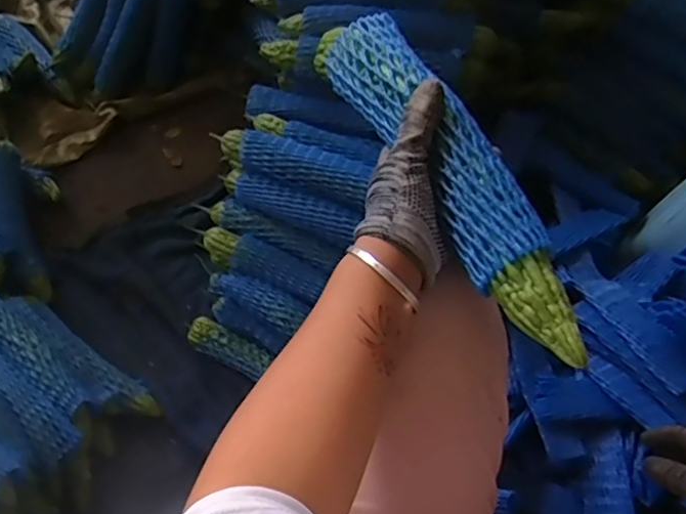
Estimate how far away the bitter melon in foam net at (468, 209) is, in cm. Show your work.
Edges: (339, 27), (585, 366)
Actual size ≈ 29.8 cm
Size in pixels = √((585 − 339)² + (366 − 27)²) = 419 px
Focal length ≈ 570 px
Distance = focal length × actual size ÷ size in pixels = 570 × 29.8 ÷ 419 = 40.5 cm
